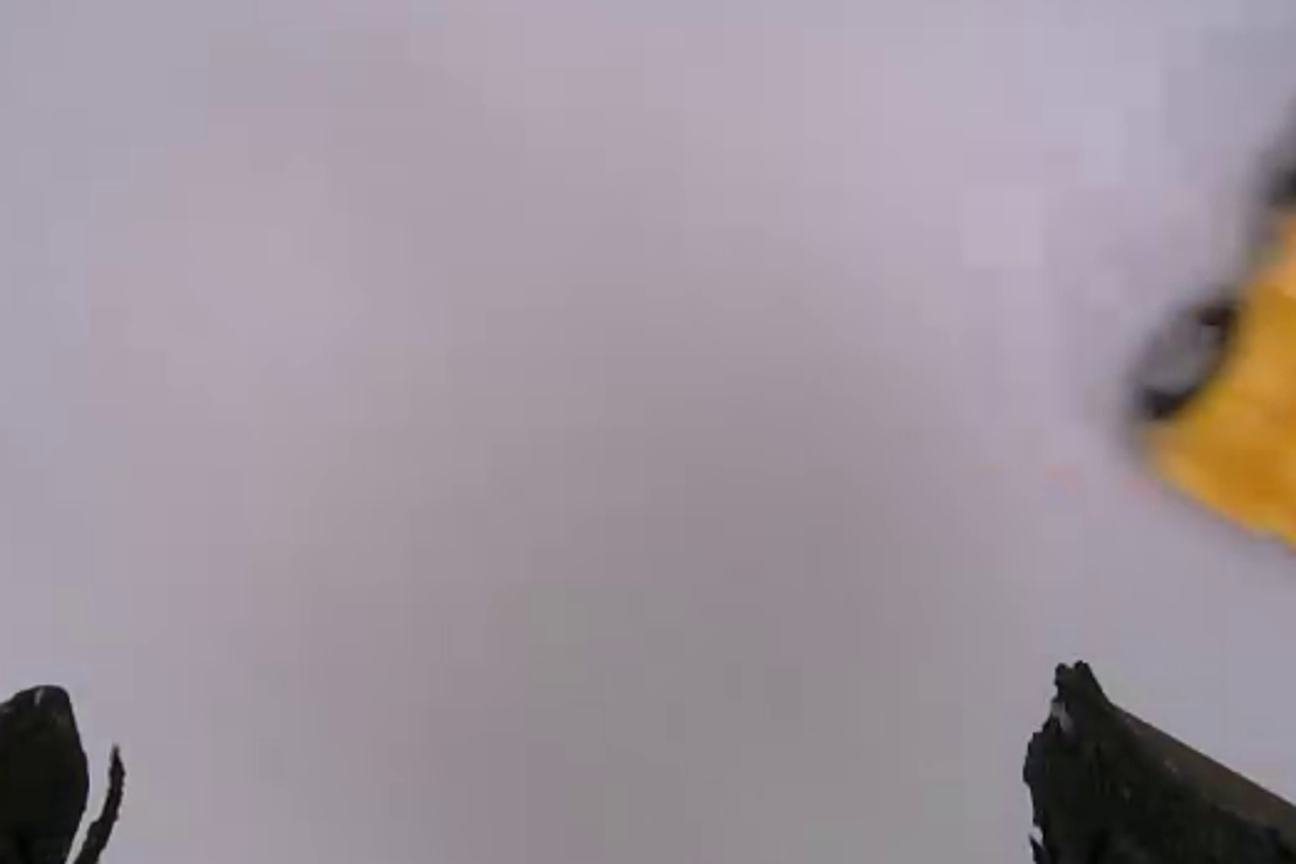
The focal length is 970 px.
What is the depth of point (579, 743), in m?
0.258
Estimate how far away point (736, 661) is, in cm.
24.4
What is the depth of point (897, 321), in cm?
22.6
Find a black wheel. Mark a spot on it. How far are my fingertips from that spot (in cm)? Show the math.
Where the fingertips would meet: pixel (552, 746), depth ~ 9.5 cm
Black wheel: pixel (1185, 353), depth ~ 20.9 cm
Ahead = object depth - fingertip depth = 20.9 - 9.5 = 11.4 cm
Right of the fingertips ~ 13.8 cm
Down from the fingertips ~ -4.3 cm
Straight-line distance = sqrt(ahead**2 + right**2 + down**2) = sqrt(11.4**2 + 13.8**2 + (-4.3)**2) = 18.4 cm
